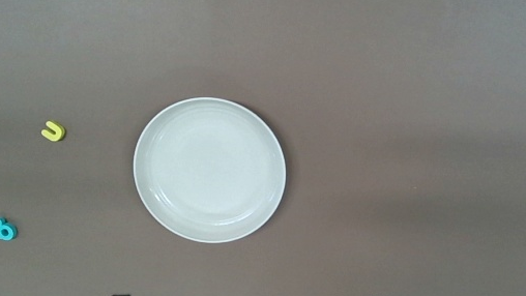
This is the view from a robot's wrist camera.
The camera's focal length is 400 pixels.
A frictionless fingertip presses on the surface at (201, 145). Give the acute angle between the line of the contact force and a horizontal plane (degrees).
89
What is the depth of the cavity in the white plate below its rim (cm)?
1.8
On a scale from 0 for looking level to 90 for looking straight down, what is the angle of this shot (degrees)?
76
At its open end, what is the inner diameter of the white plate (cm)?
18.2
